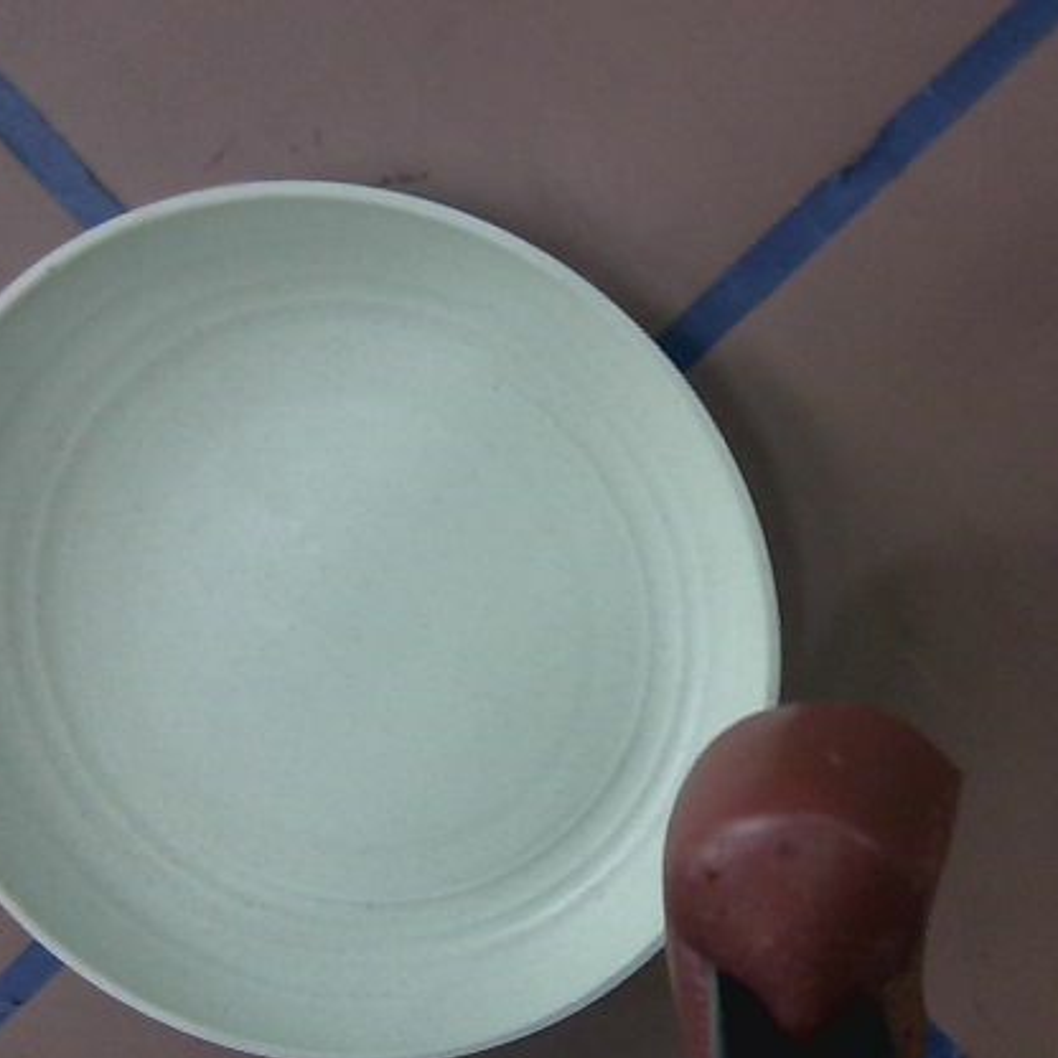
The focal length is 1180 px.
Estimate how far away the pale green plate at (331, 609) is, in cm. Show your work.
Physical size ≈ 19.3 cm
Edge pixels: (135, 1007), (496, 229)
Size in pixels = √((496 − 135)² + (1007 − 229)²) = 858 px
Depth = focal length × physical size ÷ size in pixels = 1180 × 19.3 ÷ 858 = 26.5 cm
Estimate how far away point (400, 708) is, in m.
0.275
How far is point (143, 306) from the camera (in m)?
0.244
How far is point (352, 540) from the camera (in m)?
0.266
